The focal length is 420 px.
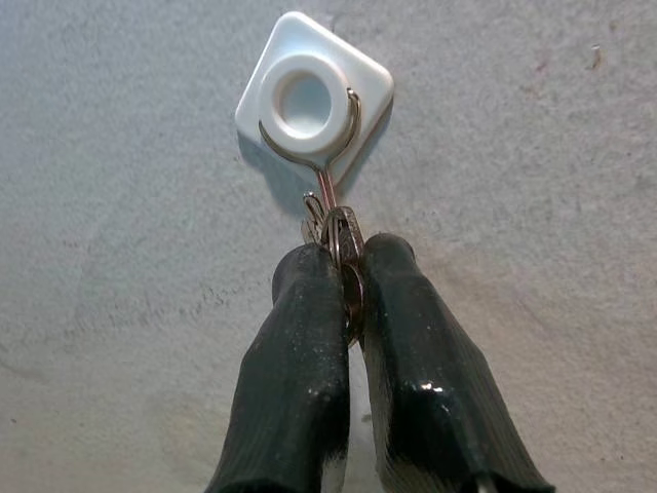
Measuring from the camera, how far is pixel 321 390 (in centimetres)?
5.7

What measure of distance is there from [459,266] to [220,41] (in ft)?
0.34

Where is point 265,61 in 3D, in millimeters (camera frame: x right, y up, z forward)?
(-19, 54, 126)

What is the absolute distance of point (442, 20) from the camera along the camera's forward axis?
0.11m

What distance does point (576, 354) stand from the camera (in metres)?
0.13

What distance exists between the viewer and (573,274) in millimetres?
121

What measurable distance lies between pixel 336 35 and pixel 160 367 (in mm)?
155

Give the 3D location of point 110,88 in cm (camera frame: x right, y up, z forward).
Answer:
(-8.0, 5.5, 15.1)

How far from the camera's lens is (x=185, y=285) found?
0.549ft

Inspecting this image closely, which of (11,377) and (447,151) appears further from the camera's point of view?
(11,377)

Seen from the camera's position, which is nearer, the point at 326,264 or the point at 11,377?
the point at 326,264

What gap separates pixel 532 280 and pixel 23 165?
0.20 meters

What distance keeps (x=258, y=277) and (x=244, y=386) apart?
0.312 ft

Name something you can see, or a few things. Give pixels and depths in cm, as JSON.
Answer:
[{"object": "white wall hook", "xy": [313, 102], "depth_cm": 12.3}]

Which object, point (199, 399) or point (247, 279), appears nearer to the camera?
point (247, 279)

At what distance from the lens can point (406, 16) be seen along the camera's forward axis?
11.4 centimetres

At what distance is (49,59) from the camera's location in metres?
0.16

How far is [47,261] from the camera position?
189mm
